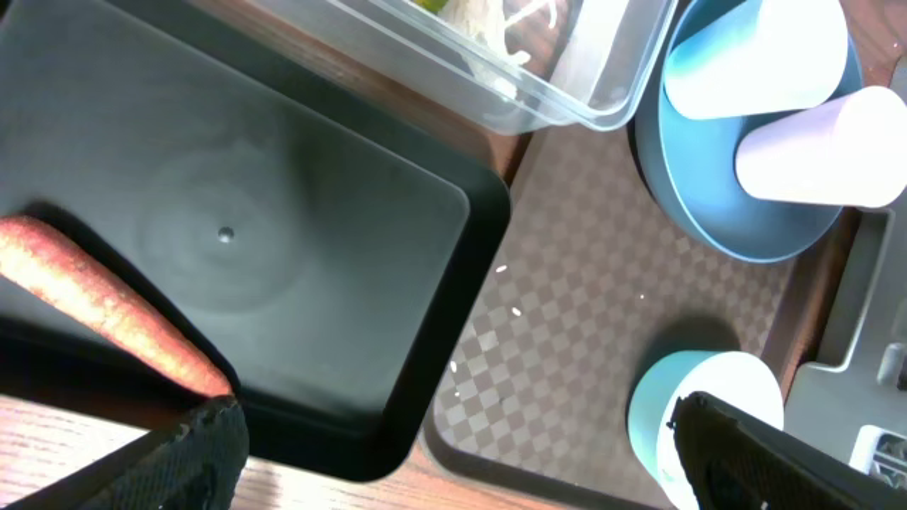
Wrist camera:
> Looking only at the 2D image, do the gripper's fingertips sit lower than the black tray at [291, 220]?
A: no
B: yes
B: yes
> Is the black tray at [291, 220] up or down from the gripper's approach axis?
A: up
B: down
B: down
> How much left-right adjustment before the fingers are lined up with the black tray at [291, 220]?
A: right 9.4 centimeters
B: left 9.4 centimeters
B: left 9.4 centimeters
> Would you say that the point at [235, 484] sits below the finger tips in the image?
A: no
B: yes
B: yes
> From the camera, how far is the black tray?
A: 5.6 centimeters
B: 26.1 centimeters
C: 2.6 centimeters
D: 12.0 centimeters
B: 26.1 centimeters
